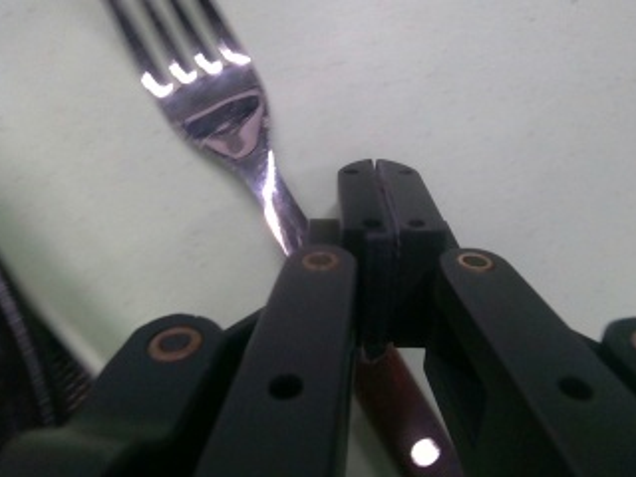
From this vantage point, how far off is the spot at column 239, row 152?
11 centimetres
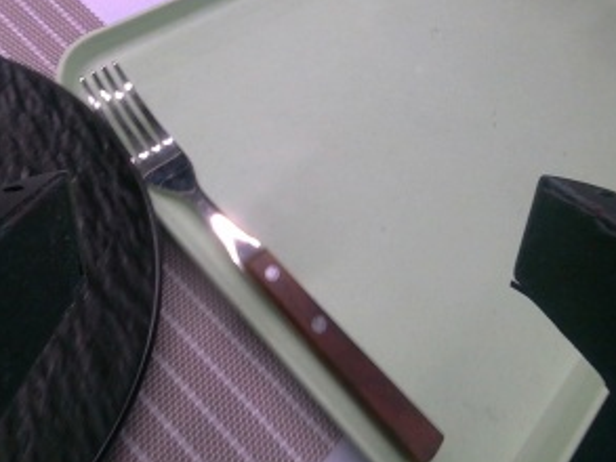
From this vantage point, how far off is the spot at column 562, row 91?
29 centimetres
